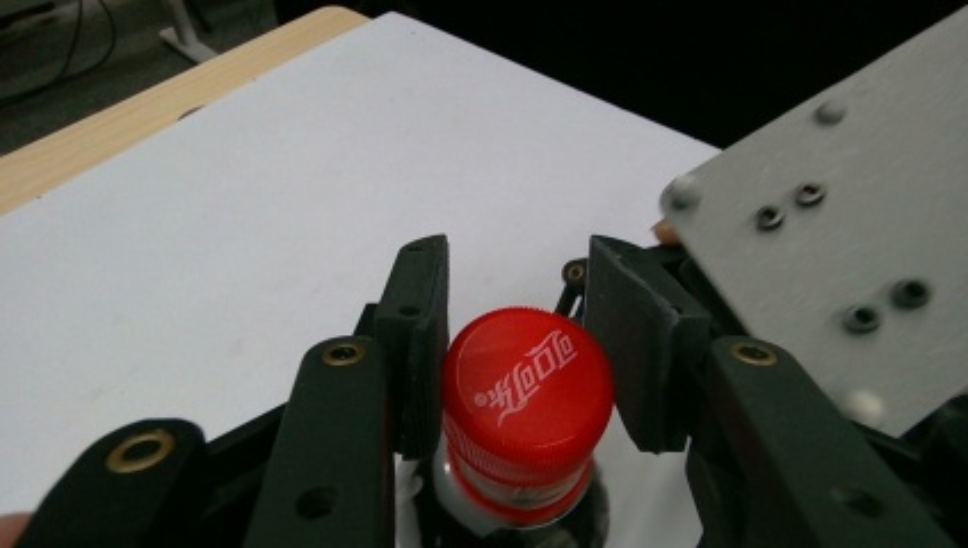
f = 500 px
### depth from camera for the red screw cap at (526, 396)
0.085 meters.

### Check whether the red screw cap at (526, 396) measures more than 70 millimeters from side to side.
No.

